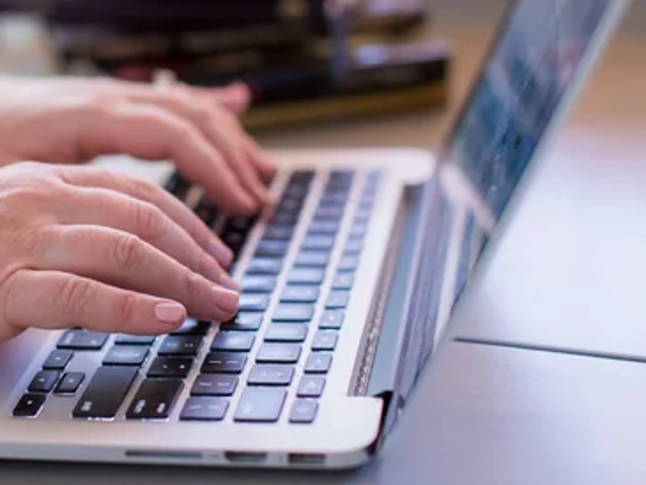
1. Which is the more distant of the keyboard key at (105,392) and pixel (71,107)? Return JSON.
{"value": "pixel (71,107)"}
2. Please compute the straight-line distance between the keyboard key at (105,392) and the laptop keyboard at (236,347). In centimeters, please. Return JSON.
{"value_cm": 5.8}
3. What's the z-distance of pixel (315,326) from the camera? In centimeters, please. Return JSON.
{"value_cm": 83.1}
